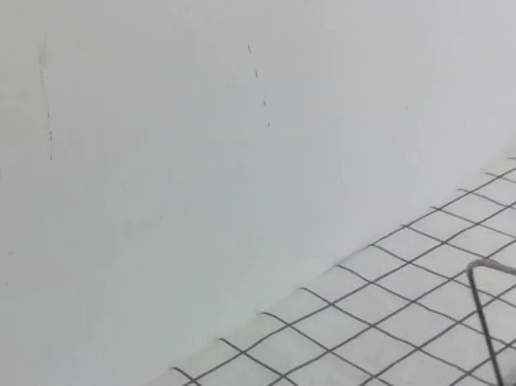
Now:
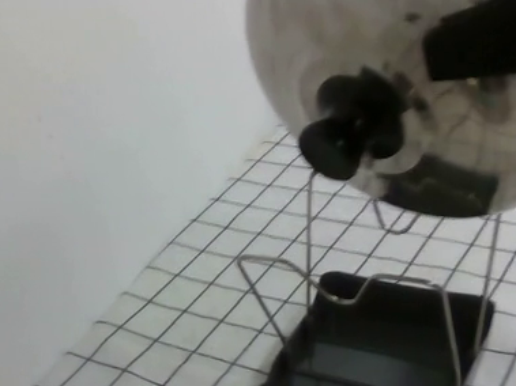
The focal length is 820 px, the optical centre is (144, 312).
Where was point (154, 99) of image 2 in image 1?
[399, 62]
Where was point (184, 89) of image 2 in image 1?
[438, 59]
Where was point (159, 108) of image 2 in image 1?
[403, 74]
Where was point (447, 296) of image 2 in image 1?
out of view
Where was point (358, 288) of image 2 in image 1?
out of view
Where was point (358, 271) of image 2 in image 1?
out of view
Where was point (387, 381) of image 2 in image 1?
out of view
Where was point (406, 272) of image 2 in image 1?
out of view
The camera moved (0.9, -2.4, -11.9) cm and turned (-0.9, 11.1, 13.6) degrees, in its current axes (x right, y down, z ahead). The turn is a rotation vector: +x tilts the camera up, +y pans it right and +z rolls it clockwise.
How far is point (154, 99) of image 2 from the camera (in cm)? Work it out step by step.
Match in image 1: (399, 62)
Lens distortion: small
Without the rotation = (399, 62) rotated by (0.9, -11.1, -13.6) degrees = (170, 23)
Parallax in y = 23 − 99 = -76 px
Pixels from centre = 23 − 312 = -289 px
Depth = (focal length × move down − pixels from centre × move ahead) / parallax = (820 × (-2.4) − (-289) × (-11.9)) / (-76) = (-1968 − 3439.1) / (-76) = -5407.1 / (-76) = 71.1 cm
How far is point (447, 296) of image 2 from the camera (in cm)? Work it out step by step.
Match in image 1: out of view, so can't triangulate
Depth by eye ≈ 65.5 cm
